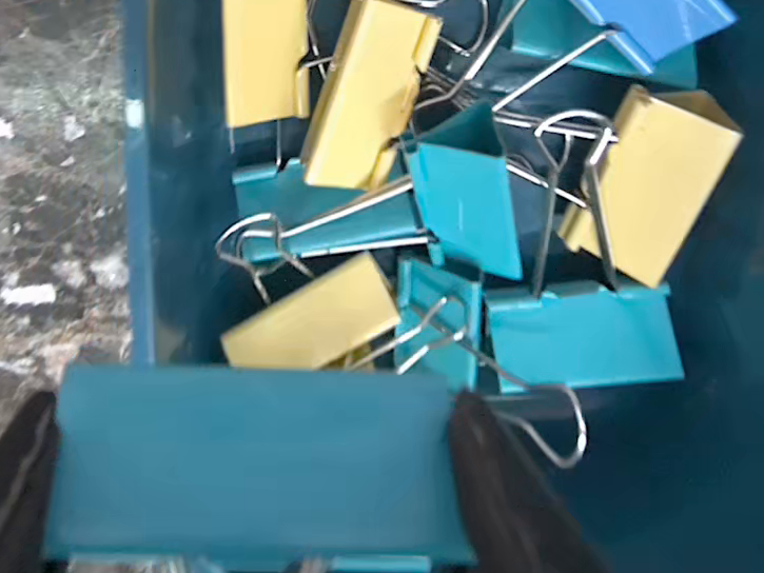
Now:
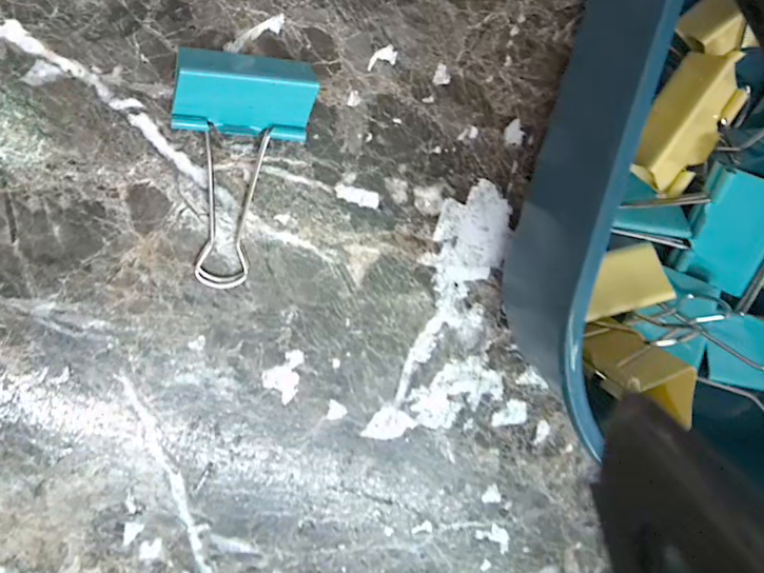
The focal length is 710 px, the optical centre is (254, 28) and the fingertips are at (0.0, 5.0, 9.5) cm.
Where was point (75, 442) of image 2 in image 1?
out of view
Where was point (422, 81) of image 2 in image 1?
[52, 144]
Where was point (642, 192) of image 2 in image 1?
[328, 197]
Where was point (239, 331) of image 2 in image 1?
out of view
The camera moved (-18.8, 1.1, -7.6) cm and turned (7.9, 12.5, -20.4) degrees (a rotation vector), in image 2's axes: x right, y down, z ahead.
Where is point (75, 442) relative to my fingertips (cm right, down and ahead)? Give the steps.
In image 1: out of view, so can't triangulate
Depth by eye ≈ 25.5 cm
Right of the camera ≈ -6.4 cm
Down from the camera ≈ 13.9 cm
Offset = (right, down, depth) − fingertips = (-6.4, 13.9, 25.5) − (0.0, 5.0, 9.5) = (-6.4, 8.9, 16.0) cm
Would the fingertips close on that exact spot? no
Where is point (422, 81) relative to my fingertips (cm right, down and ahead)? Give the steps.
In image 1: (52, 144)
Lens distortion: small
With the camera's turn undone = (52, 144) rotated by (-7.9, -12.5, 20.4) degrees = (-186, 144)
Shift in x = -186 − 422 = -608 px
Pixels from centre = -186 − 254 = -440 px
Depth = (focal length × move right − pixels from centre × move ahead) / shift = (710 × (-18.8) − (-440) × (-7.6)) / (-608) = (-13348 − 3344) / (-608) = -16692 / (-608) = 27.5 cm
Right of the camera = (x − centre x) × depth / focal length = (422 − 254) × 27.5 / 710 = 6.5 cm
Down from the camera = (y − centre y) × depth / focal length = (81 − 28) × 27.5 / 710 = 2.1 cm
Offset = (right, down, depth) − fingertips = (6.5, 2.1, 27.5) − (0.0, 5.0, 9.5) = (6.5, -2.9, 18.0) cm
Would the fingertips close on that exact spot? no
